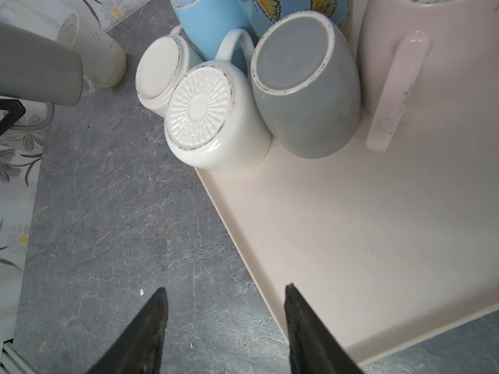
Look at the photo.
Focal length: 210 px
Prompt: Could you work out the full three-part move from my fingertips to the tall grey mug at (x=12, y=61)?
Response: You'd move 22 cm to the left, 9 cm up and 18 cm forward.

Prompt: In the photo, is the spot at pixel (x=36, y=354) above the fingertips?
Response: No.

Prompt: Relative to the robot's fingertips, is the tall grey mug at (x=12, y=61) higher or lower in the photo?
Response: The tall grey mug at (x=12, y=61) is higher in the photo.

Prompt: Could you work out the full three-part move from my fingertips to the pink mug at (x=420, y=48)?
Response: You'd move 10 cm to the right, 10 cm up and 7 cm forward.

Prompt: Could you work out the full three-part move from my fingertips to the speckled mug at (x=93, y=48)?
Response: You'd move 22 cm to the left, 12 cm up and 35 cm forward.

